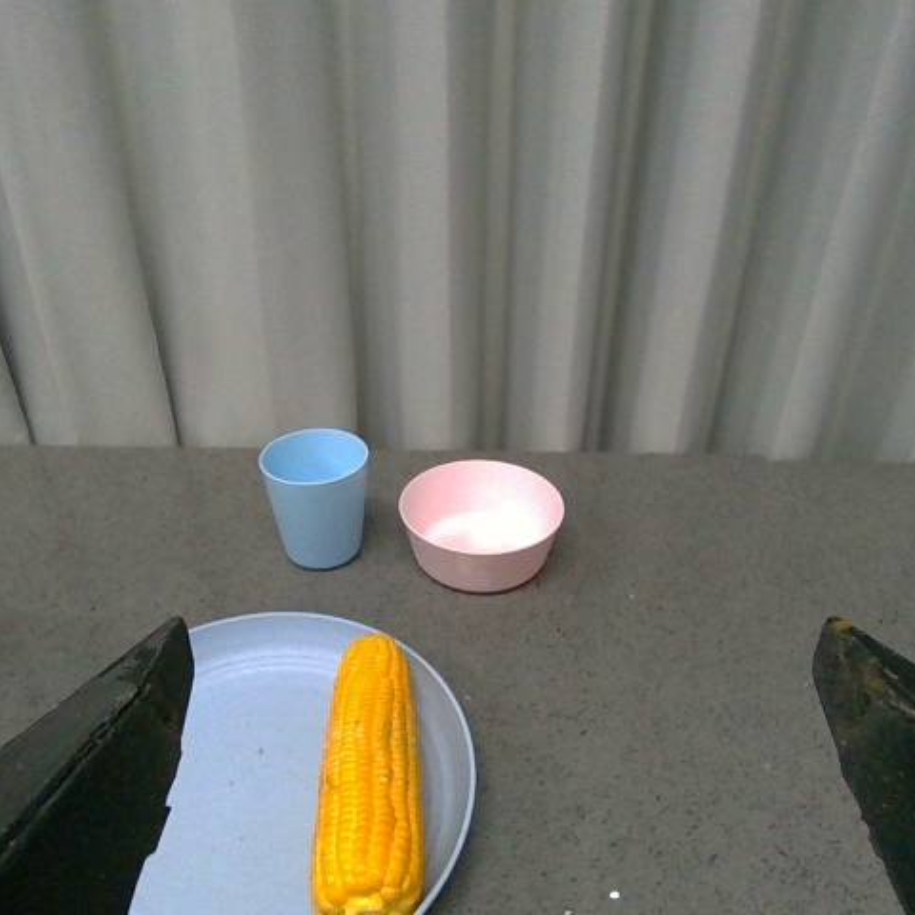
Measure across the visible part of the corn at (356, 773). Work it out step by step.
Real size ≈ 4.6 cm
Edge pixels: (321, 773), (420, 773)
Apparent size = 420 − 321 = 99 px
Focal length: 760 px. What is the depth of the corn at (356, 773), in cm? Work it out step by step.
Depth = focal length × real size / apparent size = 760 × 4.6 / 99 = 35.3 cm
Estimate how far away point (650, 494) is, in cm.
64.2
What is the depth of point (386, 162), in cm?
60.1
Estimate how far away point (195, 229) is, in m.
0.618
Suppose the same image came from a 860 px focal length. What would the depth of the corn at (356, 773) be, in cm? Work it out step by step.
Depth = focal length × real size / apparent size = 860 × 4.6 / 99 = 40.0 cm
